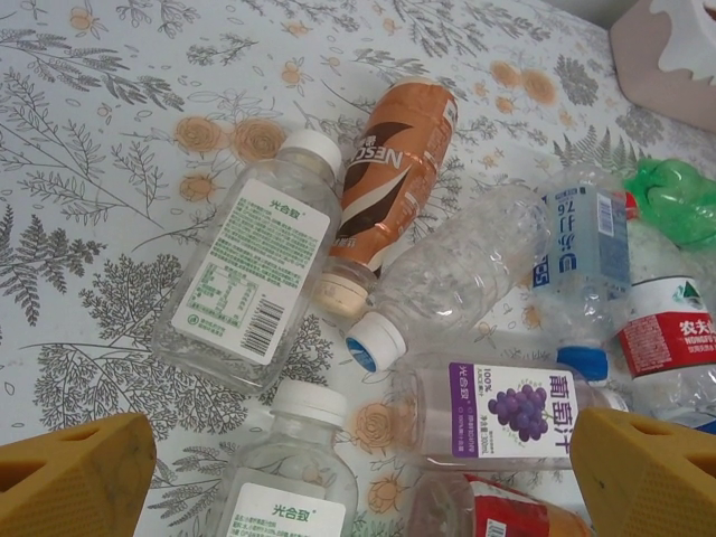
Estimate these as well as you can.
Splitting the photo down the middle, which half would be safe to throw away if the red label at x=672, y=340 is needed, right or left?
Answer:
Left.
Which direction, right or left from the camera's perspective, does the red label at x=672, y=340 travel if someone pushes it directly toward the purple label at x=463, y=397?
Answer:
Left.
